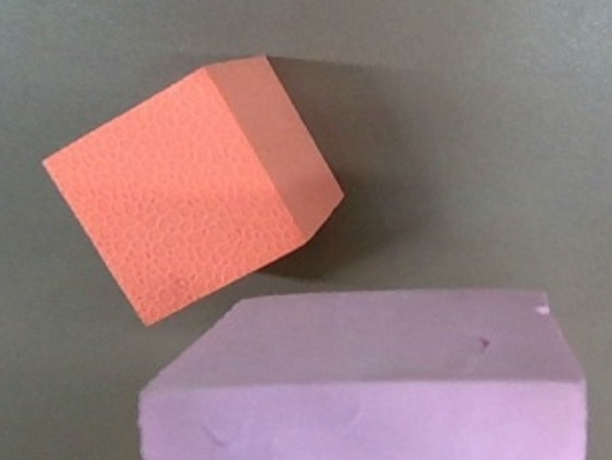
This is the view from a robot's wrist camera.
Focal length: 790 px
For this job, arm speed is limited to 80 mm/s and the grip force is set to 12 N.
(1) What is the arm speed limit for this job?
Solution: The arm speed limit is 80 mm/s.
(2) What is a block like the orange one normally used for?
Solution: Building or stacking
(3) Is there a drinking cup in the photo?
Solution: No, there is no drinking cup in the photo.
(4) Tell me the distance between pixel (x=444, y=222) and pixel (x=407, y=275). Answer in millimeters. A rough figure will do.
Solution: 26 mm
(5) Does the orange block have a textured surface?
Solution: Yes, its largest visible face has a pebbly texture.
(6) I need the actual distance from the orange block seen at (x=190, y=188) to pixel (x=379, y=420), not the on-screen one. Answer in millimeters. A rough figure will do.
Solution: 140 mm
